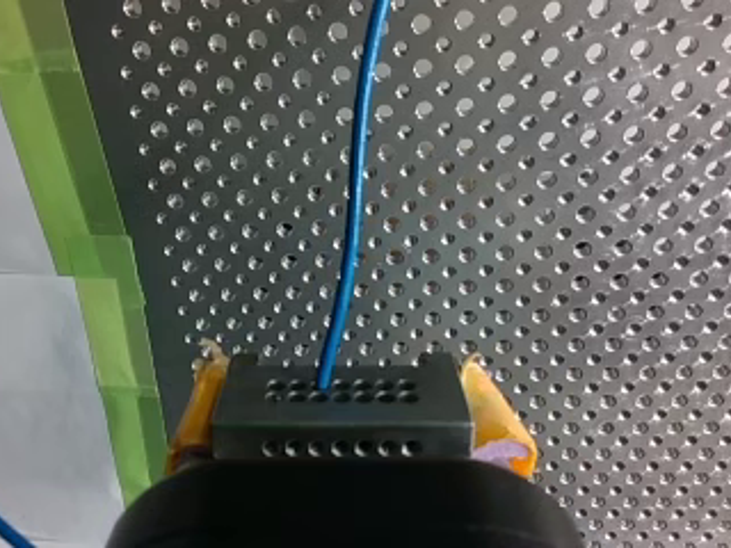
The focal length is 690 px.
The surface at (419, 174) appears at a camera distance of 14.3 inches.
The range from the camera to the surface at (300, 222) is 15.0 inches.
distance from the surface at (707, 149) to the perforated worktop at (583, 229) is roughly 2.7 inches
The perforated worktop at (583, 229) lies at roughly 14.6 inches from the camera.
Along the camera's viewing axis, the surface at (113, 393) is 17.6 inches out.
The estimated depth of the surface at (707, 149) from the camera is 13.7 inches.
The z-distance from the camera to the surface at (453, 206) is 14.6 inches.
